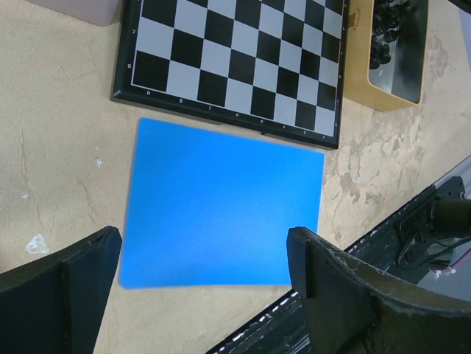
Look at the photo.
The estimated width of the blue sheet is 0.16m.
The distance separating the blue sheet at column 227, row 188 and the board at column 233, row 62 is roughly 0.13m.
